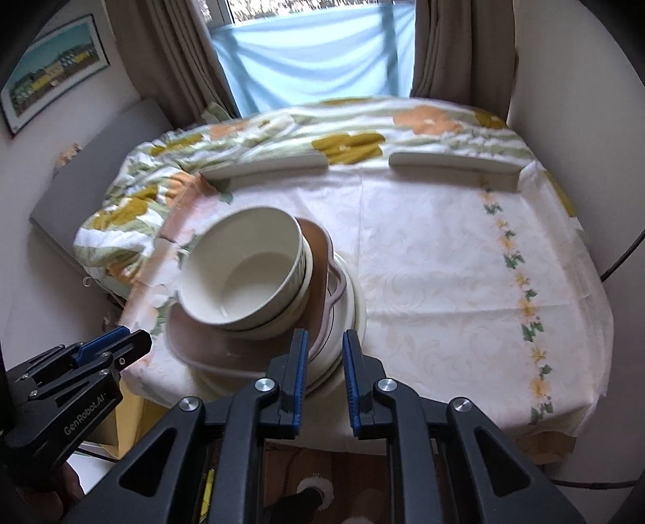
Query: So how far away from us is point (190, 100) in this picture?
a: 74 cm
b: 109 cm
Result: b
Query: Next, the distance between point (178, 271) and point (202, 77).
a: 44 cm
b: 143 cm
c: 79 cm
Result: b
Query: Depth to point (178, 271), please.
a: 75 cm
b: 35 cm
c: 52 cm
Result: b
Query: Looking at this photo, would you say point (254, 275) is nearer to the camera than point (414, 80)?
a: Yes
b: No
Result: a
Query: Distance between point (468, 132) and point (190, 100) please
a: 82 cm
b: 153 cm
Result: b
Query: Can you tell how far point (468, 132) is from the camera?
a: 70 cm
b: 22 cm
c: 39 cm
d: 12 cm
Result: a
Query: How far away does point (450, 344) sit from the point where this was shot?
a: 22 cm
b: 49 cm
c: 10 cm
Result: a
